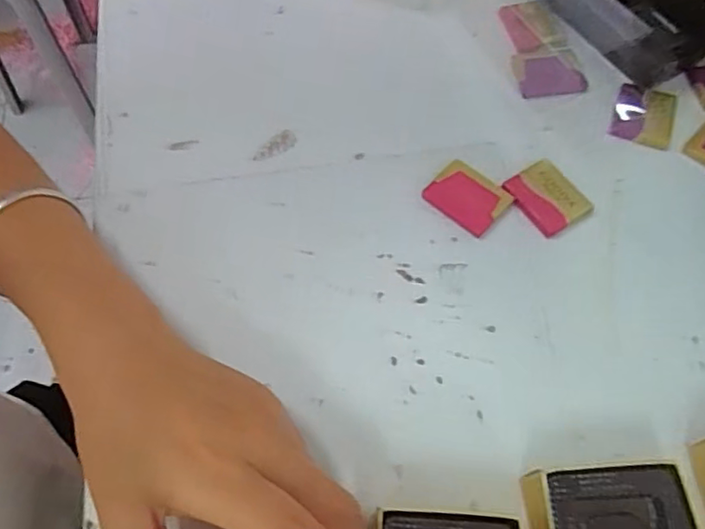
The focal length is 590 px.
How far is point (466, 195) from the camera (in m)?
0.322
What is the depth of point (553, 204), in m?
0.319
